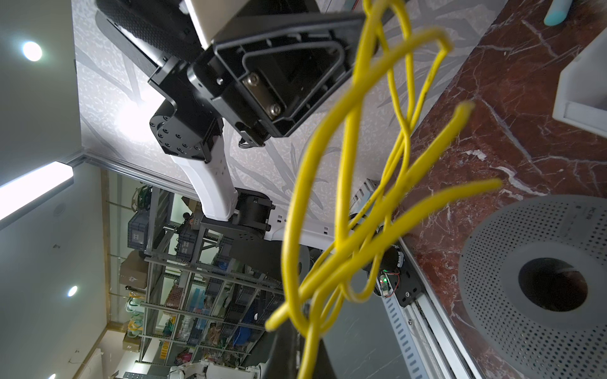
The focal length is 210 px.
i need the depth for pixel (317, 197)
Report lengths in millimetres.
About 838 millimeters from the camera.
What's the range from the camera to pixel (492, 70)? Report lengths in millimetres.
Roughly 466 millimeters.
Pixel (414, 19) or pixel (319, 195), which one's closer?
Pixel (414, 19) sits closer.
Camera-to-pixel (549, 25) range? Report lengths in millimetres.
Roughly 391 millimeters from the viewpoint.
Estimate how far from the lens pixel (511, 263) is. Report lengths in millimetres.
Roughly 279 millimeters from the viewpoint.
Tell me the distance between the camera and pixel (493, 84). Report lengths in millimetres.
Roughly 452 millimeters.
What's the as-the-crow-flies distance from pixel (511, 263) to pixel (492, 70)? Report lengths in millimetres.
Estimated: 412 millimeters.
